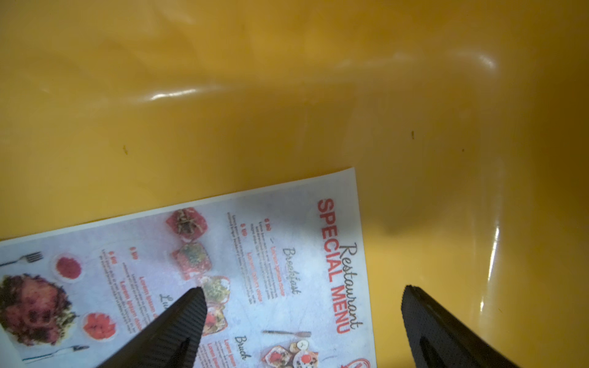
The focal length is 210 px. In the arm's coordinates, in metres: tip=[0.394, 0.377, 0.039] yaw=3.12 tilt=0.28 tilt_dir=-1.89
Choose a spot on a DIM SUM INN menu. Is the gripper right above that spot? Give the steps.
DIM SUM INN menu: pixel (268, 247)
Spot straight below the gripper: (296, 267)
Offset right in the picture ≈ -0.015 m
Offset up in the picture ≈ 0.012 m
Picture right, in the arm's axes = (cos(yaw), sin(yaw)) = (cos(3.12), sin(3.12)) = (-1.000, 0.022)
Picture up, in the arm's axes = (-sin(yaw), cos(yaw)) = (-0.022, -1.000)
Move = offset right × picture right + offset up × picture up = -0.015 × (-1.000, 0.022) + 0.012 × (-0.022, -1.000) = (0.015, -0.012) m
Goal = tip + move = (0.394, 0.377) + (0.015, -0.012) = (0.409, 0.365) m
Length of the move = √(0.015² + (-0.012)²) = 0.019 m
Lined up (within 0.02 m)? 0.019 < 0.02, so yes
